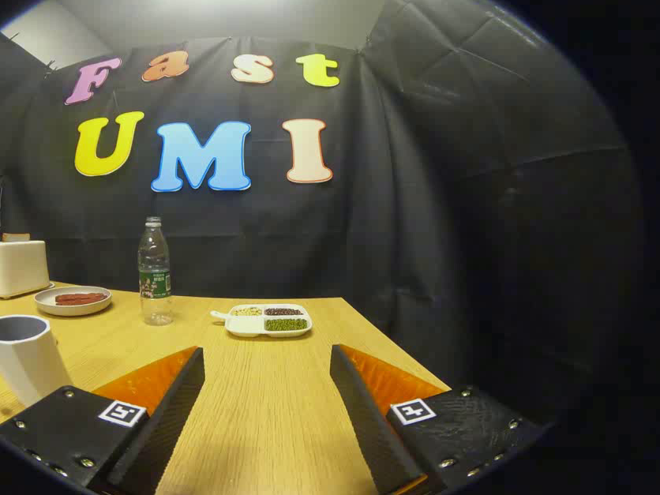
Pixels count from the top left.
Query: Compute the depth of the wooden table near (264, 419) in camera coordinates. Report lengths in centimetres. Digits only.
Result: 18.3
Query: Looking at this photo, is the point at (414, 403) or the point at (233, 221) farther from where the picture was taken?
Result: point at (233, 221)
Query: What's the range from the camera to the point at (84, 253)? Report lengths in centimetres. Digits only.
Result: 59.2
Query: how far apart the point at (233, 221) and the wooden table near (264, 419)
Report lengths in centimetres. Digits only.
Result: 69.4
